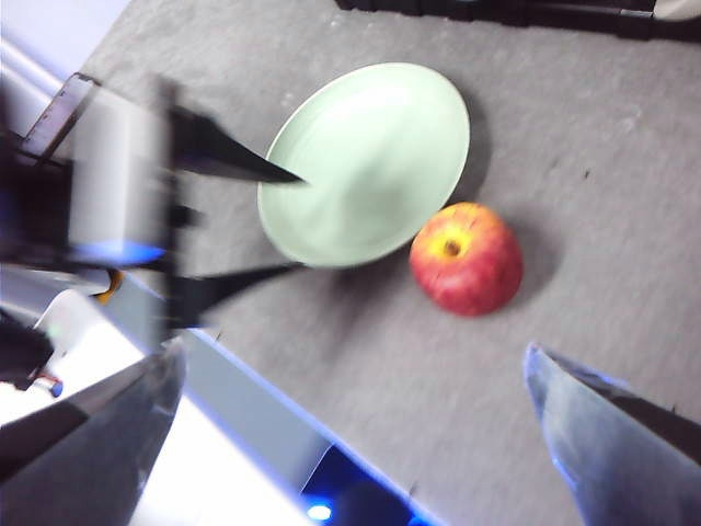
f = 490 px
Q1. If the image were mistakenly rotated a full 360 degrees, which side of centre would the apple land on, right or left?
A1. right

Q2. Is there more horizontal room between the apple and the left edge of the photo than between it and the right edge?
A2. yes

